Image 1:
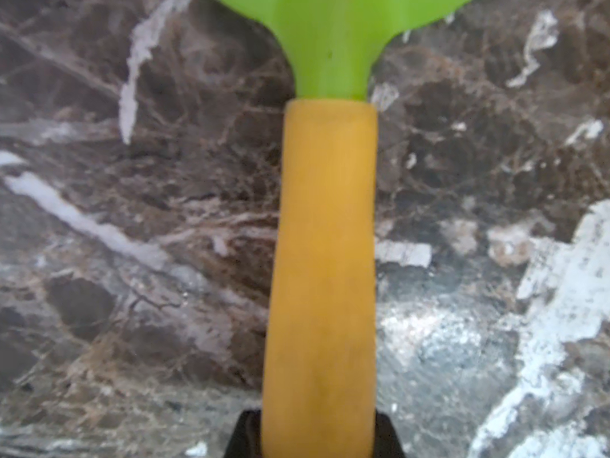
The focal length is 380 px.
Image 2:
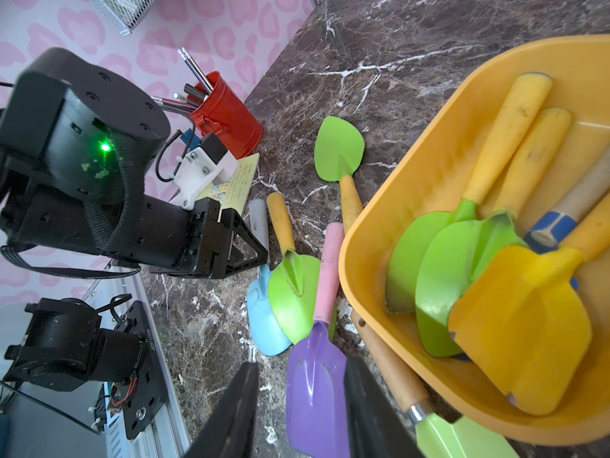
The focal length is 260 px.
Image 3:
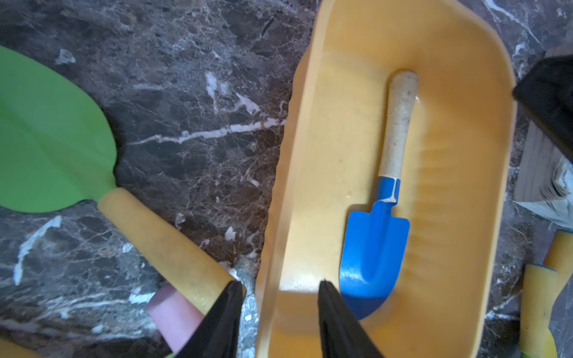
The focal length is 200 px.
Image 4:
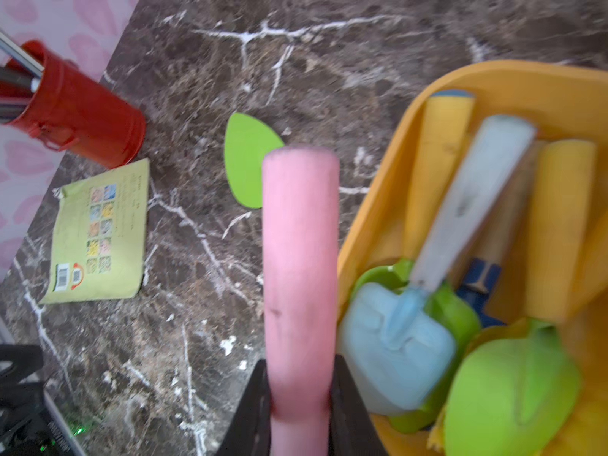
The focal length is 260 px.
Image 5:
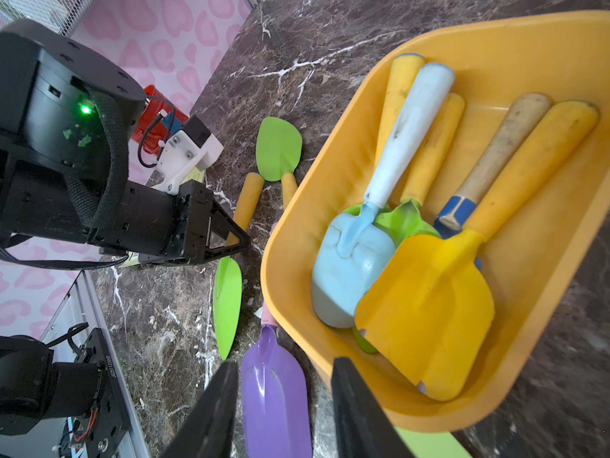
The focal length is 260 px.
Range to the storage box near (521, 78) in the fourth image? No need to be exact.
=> 6 inches.
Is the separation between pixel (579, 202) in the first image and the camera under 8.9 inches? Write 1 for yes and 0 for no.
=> 1
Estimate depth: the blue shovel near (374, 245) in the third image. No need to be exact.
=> 7 inches.
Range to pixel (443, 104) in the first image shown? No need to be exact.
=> 3 inches.
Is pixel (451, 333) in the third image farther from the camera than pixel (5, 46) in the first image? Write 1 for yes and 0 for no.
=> 1
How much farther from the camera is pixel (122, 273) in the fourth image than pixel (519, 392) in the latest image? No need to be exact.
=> 6 inches.
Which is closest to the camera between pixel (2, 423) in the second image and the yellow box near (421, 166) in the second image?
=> The yellow box near (421, 166) in the second image.
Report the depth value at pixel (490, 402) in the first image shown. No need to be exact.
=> 4 inches.
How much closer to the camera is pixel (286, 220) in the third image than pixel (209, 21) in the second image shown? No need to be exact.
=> 18 inches.
